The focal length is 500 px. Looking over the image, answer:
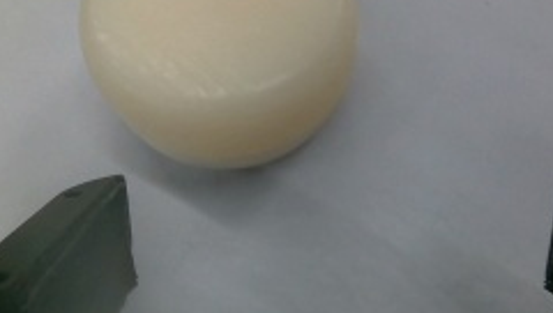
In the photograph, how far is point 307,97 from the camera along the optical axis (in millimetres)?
112

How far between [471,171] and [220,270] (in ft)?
0.237

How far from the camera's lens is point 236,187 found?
0.448 ft

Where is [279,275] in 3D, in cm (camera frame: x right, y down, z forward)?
(0.1, 3.0, 12.7)

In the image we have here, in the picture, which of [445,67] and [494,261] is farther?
[445,67]

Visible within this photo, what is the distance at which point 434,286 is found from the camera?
0.124m

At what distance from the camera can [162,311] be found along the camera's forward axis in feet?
0.413

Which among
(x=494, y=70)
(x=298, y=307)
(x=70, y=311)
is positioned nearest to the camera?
(x=70, y=311)

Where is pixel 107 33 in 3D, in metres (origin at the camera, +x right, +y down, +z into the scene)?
(-0.038, -0.027, 0.113)

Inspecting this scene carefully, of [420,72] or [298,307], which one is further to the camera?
[420,72]

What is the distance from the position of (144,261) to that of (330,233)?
49 mm

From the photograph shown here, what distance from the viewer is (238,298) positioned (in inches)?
4.96

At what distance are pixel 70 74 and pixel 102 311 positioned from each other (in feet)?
0.299

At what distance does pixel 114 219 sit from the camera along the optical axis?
9.0 centimetres

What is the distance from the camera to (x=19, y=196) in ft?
0.457

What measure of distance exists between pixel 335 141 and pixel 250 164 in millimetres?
30

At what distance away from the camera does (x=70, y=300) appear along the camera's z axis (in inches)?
2.88

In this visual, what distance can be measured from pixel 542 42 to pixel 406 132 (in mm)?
52

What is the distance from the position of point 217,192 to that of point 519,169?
3.24 inches

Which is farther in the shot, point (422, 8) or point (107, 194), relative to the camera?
point (422, 8)

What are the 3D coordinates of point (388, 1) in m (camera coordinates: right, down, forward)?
(0.035, -0.048, 0.156)

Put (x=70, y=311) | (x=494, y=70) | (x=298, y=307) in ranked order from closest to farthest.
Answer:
(x=70, y=311) < (x=298, y=307) < (x=494, y=70)

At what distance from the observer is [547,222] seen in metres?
0.128
